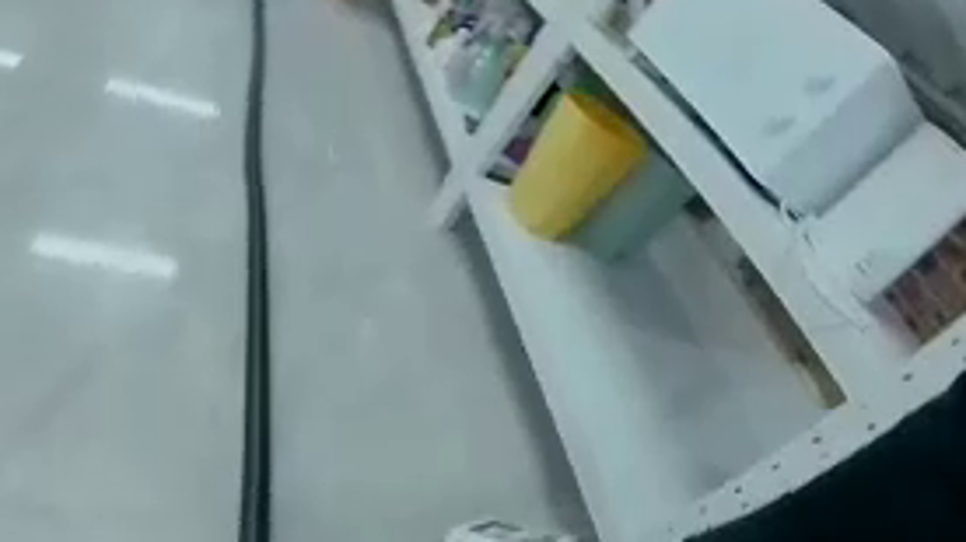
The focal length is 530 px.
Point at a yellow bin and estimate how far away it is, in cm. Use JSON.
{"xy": [589, 145], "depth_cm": 104.9}
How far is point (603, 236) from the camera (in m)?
1.29
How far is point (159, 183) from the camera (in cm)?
92.2
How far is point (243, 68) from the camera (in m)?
1.34
